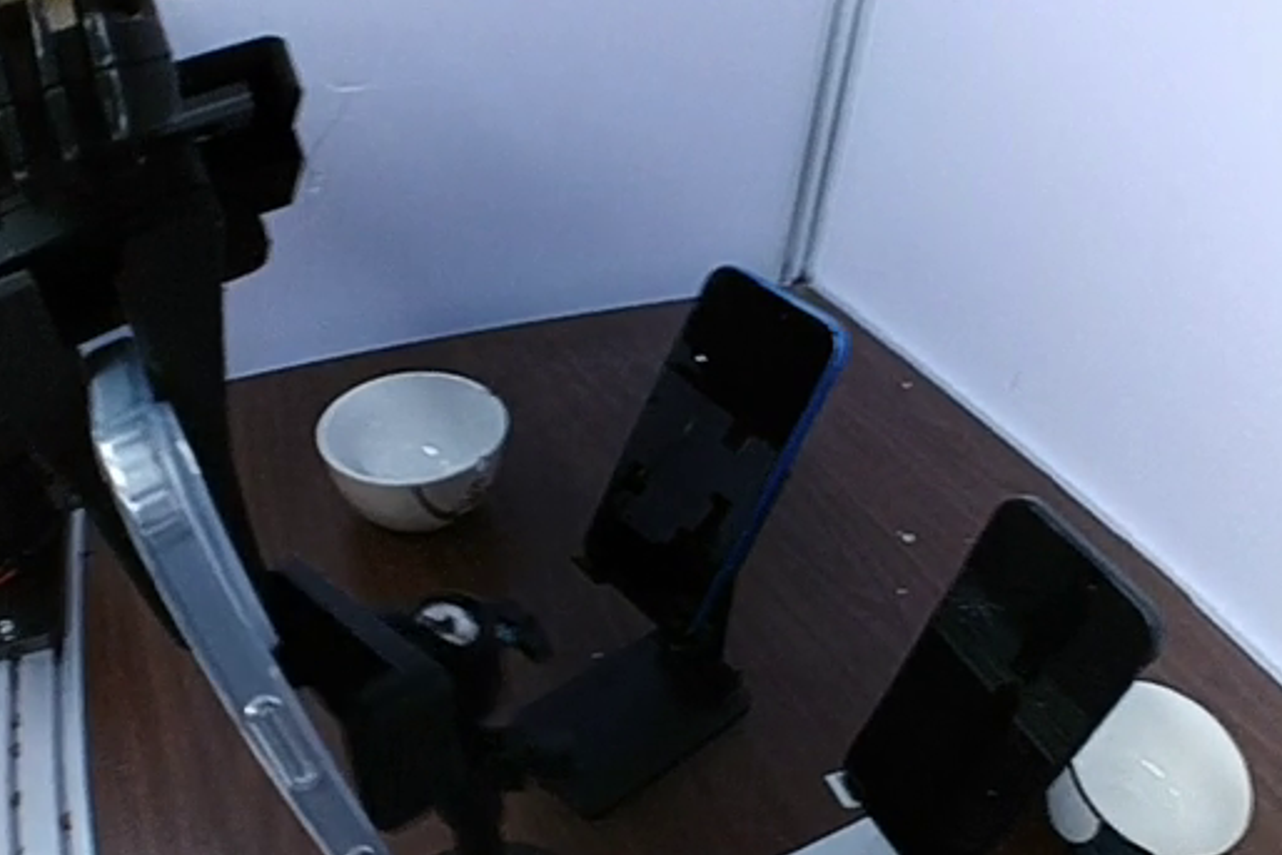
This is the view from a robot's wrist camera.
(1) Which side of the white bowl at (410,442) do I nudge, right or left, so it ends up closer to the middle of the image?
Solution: left
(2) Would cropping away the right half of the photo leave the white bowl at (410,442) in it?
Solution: yes
